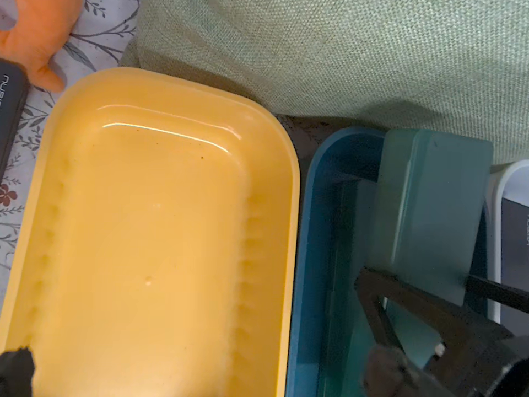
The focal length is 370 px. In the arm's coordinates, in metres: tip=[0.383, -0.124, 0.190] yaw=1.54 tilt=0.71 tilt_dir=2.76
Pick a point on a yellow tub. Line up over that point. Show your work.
Yellow tub: pixel (149, 294)
Where the gripper would land: (139, 286)
Offset right in the picture ≈ 0.007 m
Offset up in the picture ≈ -0.006 m
Picture right, in the arm's axes = (cos(yaw), sin(yaw)) = (cos(1.54), sin(1.54)) = (0.031, 1.000)
Picture up, in the arm's axes = (-sin(yaw), cos(yaw)) = (-1.000, 0.031)
Move = offset right × picture right + offset up × picture up = 0.007 × (0.031, 1.000) + (-0.006) × (-1.000, 0.031) = (0.006, 0.007) m
New position = tip + move = (0.383, -0.124) + (0.006, 0.007) = (0.389, -0.117) m
Length of the move = √(0.006² + 0.007²) = 0.009 m
Lined up already (within 0.02 m)? 0.009 < 0.02, so yes
